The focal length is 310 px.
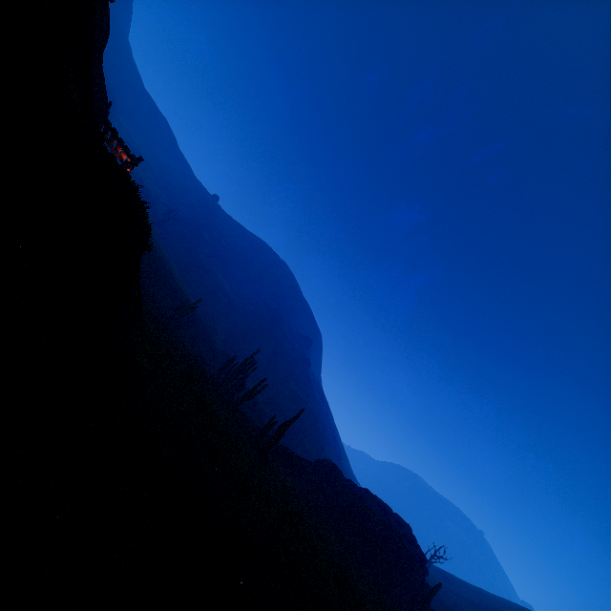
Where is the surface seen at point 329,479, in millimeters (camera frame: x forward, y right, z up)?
(28953, 2307, -16512)

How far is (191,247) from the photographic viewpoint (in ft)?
245

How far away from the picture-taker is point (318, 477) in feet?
95.3

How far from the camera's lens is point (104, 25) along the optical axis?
39.4ft

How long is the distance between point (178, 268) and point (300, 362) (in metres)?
37.3

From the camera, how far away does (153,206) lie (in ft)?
246

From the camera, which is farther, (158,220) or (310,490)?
(158,220)

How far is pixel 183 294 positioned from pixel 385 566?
41126mm

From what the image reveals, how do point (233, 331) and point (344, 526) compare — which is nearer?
point (344, 526)

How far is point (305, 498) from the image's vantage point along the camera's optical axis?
22453mm

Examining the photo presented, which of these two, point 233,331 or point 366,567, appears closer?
point 366,567

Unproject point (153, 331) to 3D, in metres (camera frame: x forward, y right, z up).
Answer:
(17.52, -8.73, -1.51)

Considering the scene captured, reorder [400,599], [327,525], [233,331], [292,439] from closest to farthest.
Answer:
[327,525] → [400,599] → [292,439] → [233,331]

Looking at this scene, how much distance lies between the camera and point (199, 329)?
44.1 metres

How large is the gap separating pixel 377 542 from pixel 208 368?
2404 centimetres

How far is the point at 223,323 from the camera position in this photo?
6675 centimetres

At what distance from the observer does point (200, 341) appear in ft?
141

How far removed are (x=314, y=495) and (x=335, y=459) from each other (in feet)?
165

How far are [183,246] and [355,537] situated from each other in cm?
6706

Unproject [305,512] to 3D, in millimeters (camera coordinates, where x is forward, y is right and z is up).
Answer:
(17391, 27, -11766)

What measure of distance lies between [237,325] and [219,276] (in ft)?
53.8

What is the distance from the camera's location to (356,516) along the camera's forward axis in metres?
24.4

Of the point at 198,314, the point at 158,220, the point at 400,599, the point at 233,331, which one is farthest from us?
the point at 158,220
